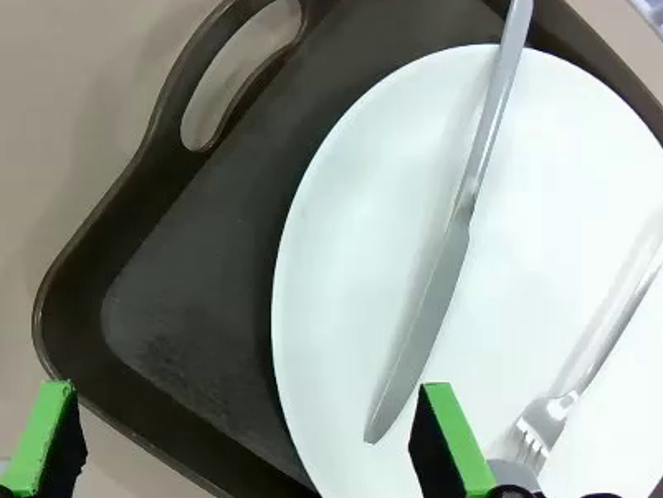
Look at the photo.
<question>Give me the depth of the knife near 463,237.</question>
<answer>10.1 in</answer>
<question>Give me the depth of the white plate near 529,301.</question>
<answer>10.6 in</answer>
<question>Give me the depth of the spot at pixel 172,189.</question>
<answer>9.3 in</answer>
<question>Give me the depth of the fork near 604,336.</question>
<answer>11.1 in</answer>
